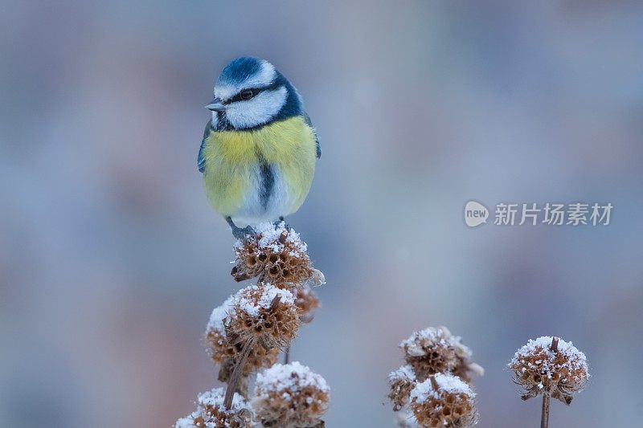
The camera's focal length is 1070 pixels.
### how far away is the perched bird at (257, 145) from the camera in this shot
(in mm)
It's about 540 millimetres away.

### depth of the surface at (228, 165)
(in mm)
545 millimetres.

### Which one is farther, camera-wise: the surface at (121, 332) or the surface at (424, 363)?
The surface at (121, 332) lies farther out.

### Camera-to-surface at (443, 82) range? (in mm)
I'd estimate 771 millimetres.

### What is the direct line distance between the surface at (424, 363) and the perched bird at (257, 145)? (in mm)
Approximately 183 millimetres.

